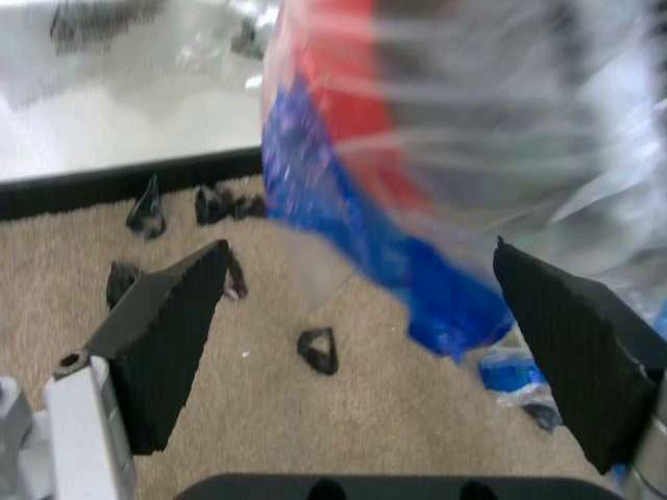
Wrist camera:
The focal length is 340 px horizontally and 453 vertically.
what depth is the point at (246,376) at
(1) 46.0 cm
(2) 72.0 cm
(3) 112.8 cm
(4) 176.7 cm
1
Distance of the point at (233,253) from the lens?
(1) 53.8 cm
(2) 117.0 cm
1
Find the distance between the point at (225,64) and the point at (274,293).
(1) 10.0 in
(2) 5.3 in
1
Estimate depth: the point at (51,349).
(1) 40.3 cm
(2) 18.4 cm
1
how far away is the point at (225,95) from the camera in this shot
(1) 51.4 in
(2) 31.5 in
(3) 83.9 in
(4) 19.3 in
4
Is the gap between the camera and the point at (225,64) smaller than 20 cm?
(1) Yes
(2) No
2
